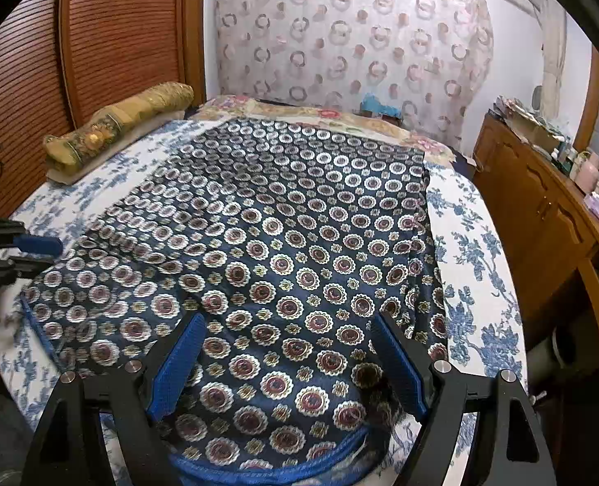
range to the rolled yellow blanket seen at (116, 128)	0.36 meters.
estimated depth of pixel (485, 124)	1.53 meters.
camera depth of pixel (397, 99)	1.72 meters.
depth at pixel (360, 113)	1.77 meters.
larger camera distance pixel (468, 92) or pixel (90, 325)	Pixel (468, 92).
